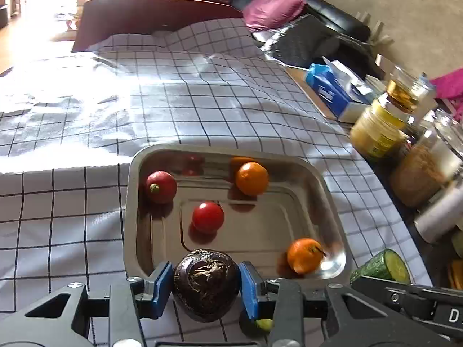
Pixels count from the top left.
Measured point to point, the dark red fruit at (160, 185) and the steel tray at (296, 208) are 18.0cm apart.
The width across the red tomato at (208, 214) works out to 3.3cm.
The real-world width of the orange at (252, 179) is close to 4.1cm.
To grasp the dark red fruit at (160, 185), the gripper must open about 3.3cm.
